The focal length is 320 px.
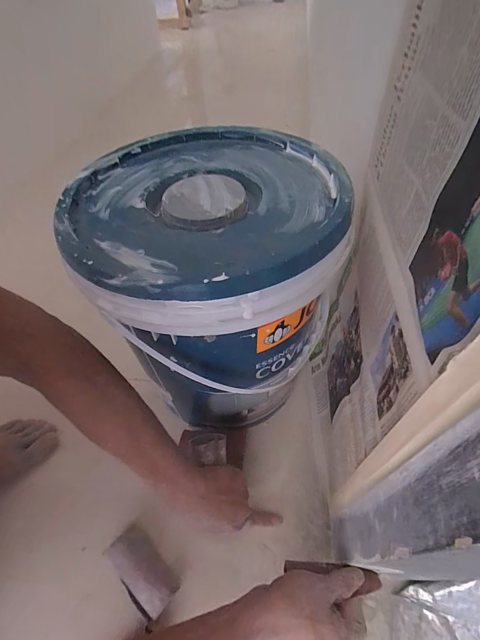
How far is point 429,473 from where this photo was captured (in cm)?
19.3

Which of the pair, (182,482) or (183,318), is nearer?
(183,318)

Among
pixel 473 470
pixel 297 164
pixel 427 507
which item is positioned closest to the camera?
pixel 473 470

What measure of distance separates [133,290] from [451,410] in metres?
0.23

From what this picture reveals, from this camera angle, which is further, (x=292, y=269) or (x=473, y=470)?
(x=292, y=269)

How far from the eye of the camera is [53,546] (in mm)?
443

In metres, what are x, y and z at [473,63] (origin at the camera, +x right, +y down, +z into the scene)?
(0.121, -0.134, 0.178)

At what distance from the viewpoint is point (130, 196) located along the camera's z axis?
35.4 cm

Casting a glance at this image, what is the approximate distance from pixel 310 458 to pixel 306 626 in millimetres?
225

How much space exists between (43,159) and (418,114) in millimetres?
2200

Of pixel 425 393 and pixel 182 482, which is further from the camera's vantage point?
pixel 182 482

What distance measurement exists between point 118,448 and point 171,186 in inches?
11.24

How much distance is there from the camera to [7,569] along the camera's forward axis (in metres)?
0.42

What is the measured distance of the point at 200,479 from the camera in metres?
0.35

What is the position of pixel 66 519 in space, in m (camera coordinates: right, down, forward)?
(-0.265, 0.304, 0.470)

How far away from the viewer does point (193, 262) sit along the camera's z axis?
273mm

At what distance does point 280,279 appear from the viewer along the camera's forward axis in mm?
259

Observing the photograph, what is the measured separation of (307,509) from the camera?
1.456 ft

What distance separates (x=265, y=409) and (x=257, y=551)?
0.19 m

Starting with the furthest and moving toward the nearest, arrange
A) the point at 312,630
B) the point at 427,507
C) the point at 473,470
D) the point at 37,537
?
the point at 37,537, the point at 312,630, the point at 427,507, the point at 473,470

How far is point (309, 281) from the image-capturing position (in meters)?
0.28

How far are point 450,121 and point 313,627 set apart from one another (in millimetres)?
411

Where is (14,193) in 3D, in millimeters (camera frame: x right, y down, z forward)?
(-1399, -787, 1995)
